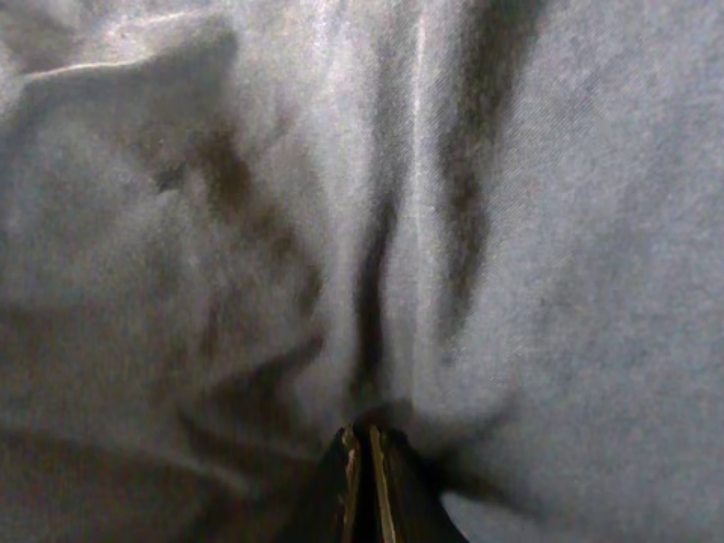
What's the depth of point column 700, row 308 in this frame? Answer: 8.2 centimeters
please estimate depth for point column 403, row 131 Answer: 10.8 centimeters
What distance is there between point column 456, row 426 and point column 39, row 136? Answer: 15.2 centimeters
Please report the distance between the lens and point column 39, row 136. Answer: 15.5 centimeters
